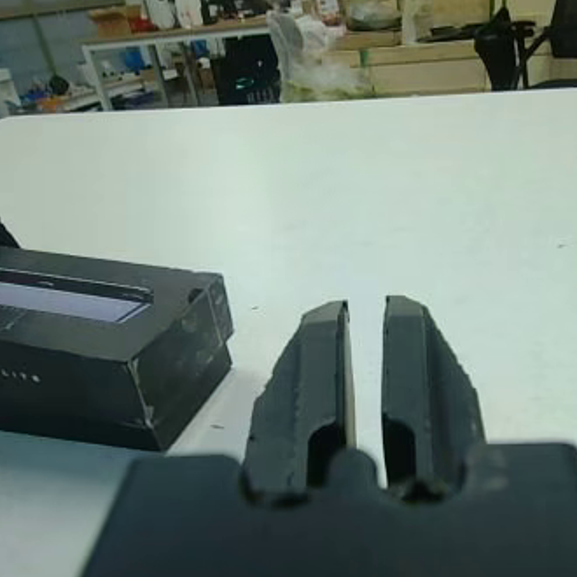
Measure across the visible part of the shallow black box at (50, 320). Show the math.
True size ≈ 6.4 cm
Opposite edges: (36, 434), (59, 255)
Size in pixels = √((59 - 36)² + (434 - 255)²) = 180 px
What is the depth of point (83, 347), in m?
0.150
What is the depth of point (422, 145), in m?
0.442
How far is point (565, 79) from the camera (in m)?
2.196
